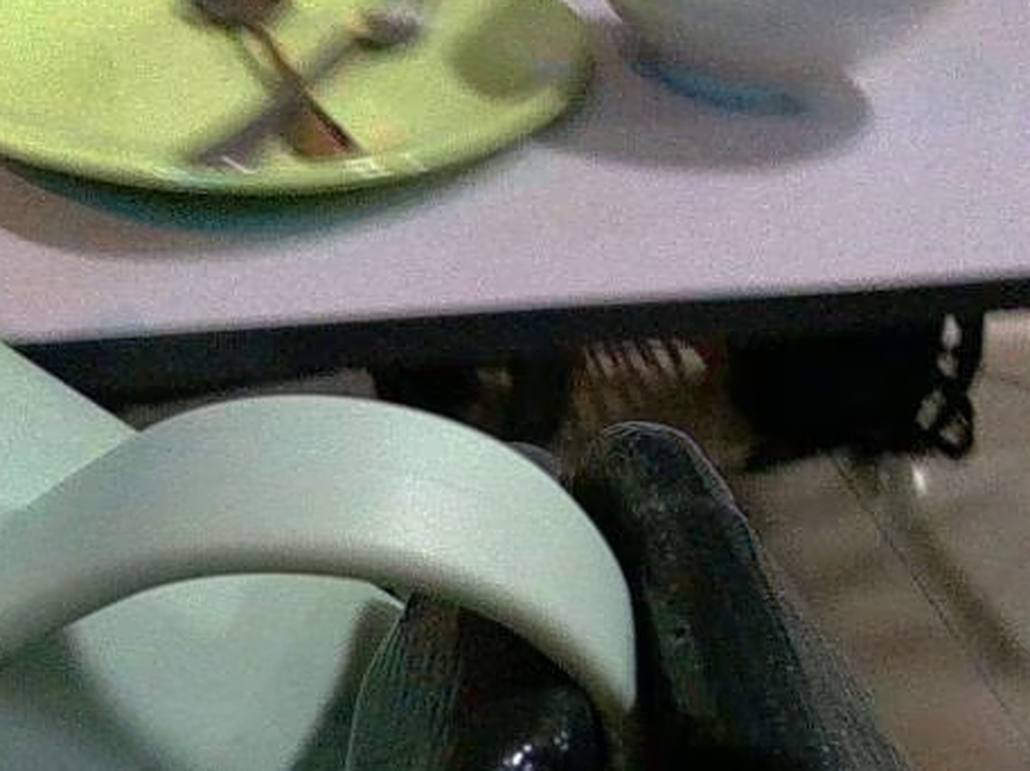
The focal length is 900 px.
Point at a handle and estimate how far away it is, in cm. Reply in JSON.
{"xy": [314, 524], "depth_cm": 5.9}
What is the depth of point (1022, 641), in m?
0.984
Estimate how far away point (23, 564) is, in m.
0.069
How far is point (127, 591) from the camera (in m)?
0.065
